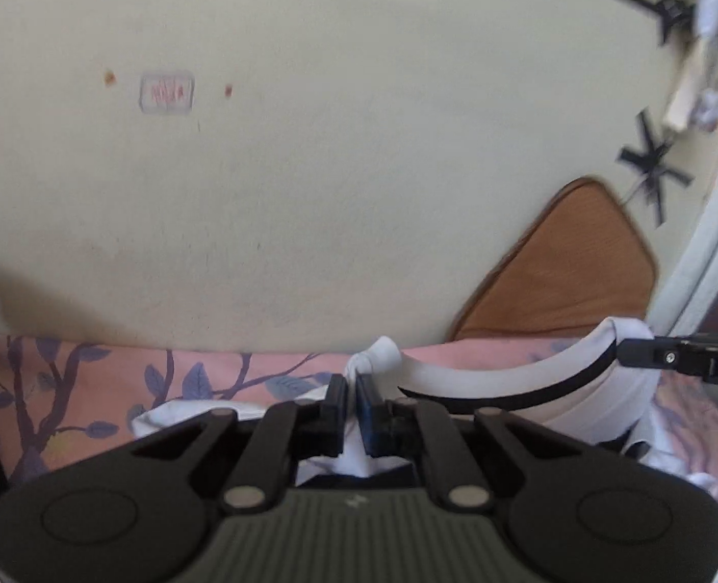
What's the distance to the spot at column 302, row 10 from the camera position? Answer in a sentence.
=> The spot at column 302, row 10 appears at a camera distance of 17.8 cm.
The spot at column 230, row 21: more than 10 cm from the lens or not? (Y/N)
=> Y
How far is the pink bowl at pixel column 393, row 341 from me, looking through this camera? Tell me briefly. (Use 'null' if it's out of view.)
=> null
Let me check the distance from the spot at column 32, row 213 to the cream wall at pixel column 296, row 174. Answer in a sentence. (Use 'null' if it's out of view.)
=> The real-world distance between the spot at column 32, row 213 and the cream wall at pixel column 296, row 174 is approximately 19.7 cm.
